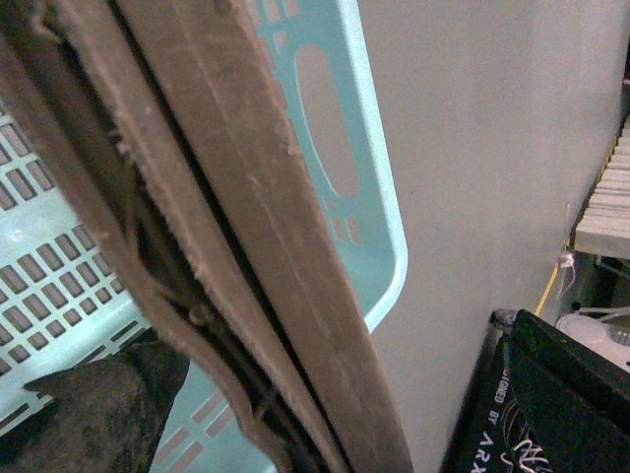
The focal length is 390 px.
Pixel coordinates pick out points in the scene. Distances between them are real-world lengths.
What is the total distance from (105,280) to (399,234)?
9.21 inches

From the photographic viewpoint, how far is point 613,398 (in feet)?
0.23

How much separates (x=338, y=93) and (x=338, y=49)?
25 mm

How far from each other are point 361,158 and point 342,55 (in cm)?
6.4

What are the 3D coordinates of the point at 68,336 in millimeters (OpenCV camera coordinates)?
(-190, 73, 301)

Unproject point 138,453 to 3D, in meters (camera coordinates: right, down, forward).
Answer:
(-0.034, 0.041, 0.076)

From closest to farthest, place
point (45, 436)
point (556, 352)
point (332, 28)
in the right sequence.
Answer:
1. point (45, 436)
2. point (556, 352)
3. point (332, 28)

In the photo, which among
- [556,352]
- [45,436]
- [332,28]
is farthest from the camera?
[332,28]

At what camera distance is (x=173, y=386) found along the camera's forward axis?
8.9 cm

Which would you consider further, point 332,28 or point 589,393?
point 332,28

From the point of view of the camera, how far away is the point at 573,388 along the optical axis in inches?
3.08

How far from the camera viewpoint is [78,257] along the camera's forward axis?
29.6 cm

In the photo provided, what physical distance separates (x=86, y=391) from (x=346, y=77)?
21.3 centimetres

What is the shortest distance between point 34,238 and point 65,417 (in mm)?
266

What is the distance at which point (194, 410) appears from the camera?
27.0cm

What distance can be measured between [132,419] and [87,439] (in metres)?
0.01

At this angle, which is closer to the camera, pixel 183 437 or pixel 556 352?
pixel 556 352

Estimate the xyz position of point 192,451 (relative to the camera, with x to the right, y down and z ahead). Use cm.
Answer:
(-8.1, 14.0, 25.9)

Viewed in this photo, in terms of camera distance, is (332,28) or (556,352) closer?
(556,352)

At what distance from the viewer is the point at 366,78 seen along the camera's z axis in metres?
0.23

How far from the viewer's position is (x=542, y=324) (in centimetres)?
8.9

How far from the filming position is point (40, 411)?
0.06 metres

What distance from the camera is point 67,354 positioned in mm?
302
